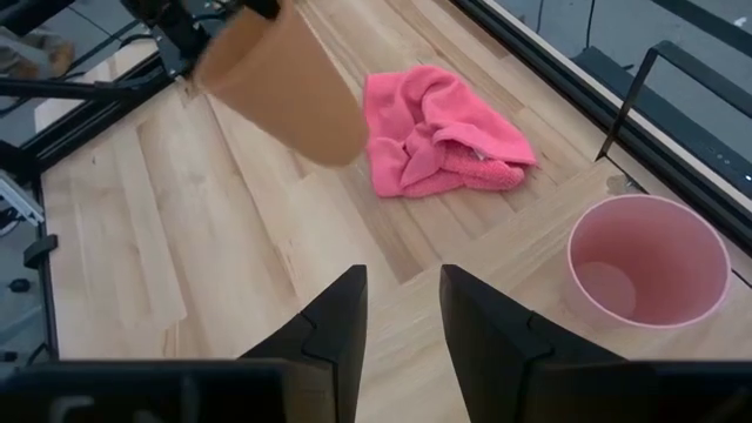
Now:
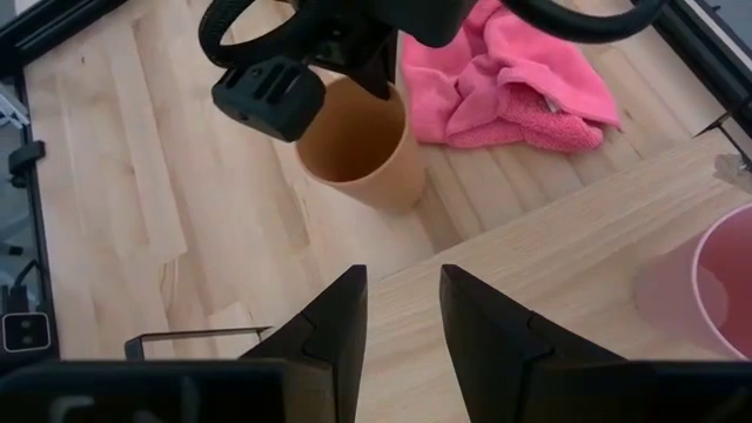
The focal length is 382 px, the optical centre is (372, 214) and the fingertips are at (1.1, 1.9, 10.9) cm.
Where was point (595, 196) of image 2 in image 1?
[524, 220]
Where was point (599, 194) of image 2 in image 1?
[527, 217]
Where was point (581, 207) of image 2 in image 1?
[514, 229]
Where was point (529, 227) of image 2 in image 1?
[476, 251]
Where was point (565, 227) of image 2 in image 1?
[502, 247]
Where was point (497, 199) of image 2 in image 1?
[449, 233]
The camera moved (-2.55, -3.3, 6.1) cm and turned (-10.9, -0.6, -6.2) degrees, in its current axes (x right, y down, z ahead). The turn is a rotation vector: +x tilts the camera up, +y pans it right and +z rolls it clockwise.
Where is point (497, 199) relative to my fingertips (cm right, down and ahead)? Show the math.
In image 1: (449, 233)
Lens distortion: small
With the camera's turn undone = (449, 233) rotated by (10.9, 0.6, 6.2) degrees = (455, 169)
Shift in x = 455 - 497 = -42 px
Pixels from centre = 455 - 372 = 83 px
Depth = (focal length · move right - pixels from centre · move ahead) / shift = (382 · (-2.55) - 83 · 6.1) / (-42) = (-974.1 - 506.3) / (-42) = -1480.4 / (-42) = 35.2 cm
Right of the camera = (x - centre x) · depth / focal length = (497 - 372) · 35.2 / 382 = 11.5 cm
Down from the camera = (y - centre y) · depth / focal length = (199 - 214) · 35.2 / 382 = -1.4 cm
Offset = (right, down, depth) - fingertips = (11.5, -1.4, 35.2) - (1.1, 1.9, 10.9) = (10.4, -3.3, 24.3) cm
Between the fingers? no
